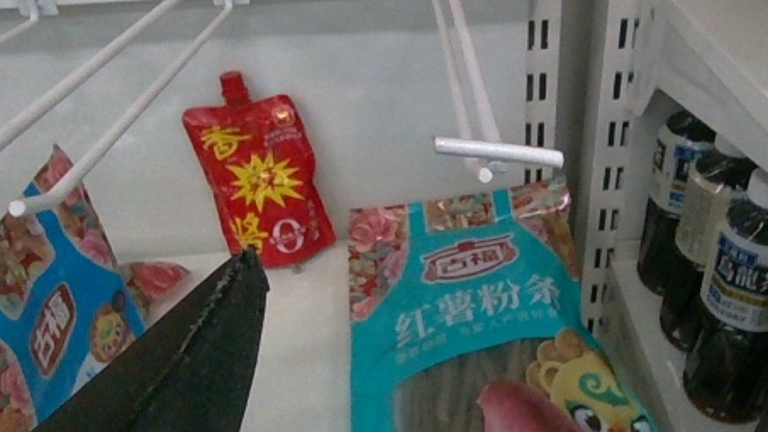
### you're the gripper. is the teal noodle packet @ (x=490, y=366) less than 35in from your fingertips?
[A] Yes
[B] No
[A]

